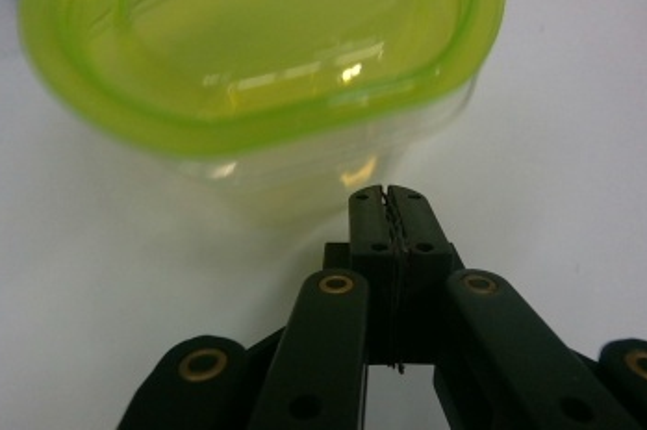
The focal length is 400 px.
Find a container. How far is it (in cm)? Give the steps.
Location: (277, 84)
Opposite edges: (65, 101), (466, 101)
Span in pixels = 466 - 65 = 401 px
Real span ≈ 14.9 cm
Distance = focal length · real span / span in pixels = 400 · 14.9 / 401 = 14.9 cm
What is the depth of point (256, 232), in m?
0.13
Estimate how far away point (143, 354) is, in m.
0.11
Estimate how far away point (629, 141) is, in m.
0.14
